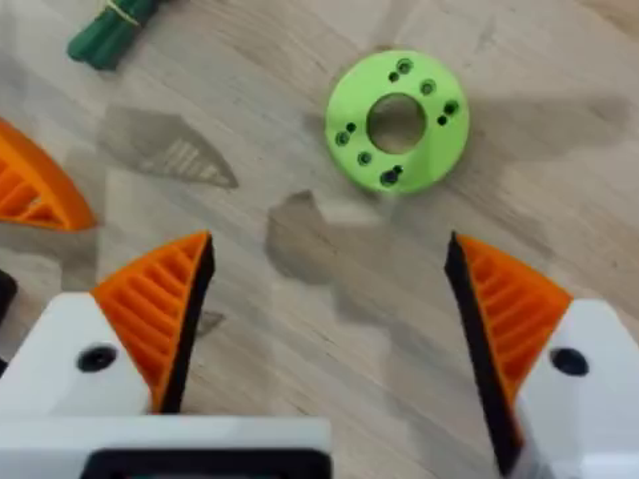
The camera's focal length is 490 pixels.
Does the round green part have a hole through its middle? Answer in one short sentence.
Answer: Yes, there is a round hole in its middle.
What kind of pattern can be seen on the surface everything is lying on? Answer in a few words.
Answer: Streaky wood grain
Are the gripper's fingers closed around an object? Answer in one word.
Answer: No
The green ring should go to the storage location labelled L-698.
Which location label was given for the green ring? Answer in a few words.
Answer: L-698
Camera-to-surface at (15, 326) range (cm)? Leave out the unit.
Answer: 40
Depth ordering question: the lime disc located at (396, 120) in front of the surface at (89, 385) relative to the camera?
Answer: No.
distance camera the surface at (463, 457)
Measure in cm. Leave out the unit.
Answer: 37
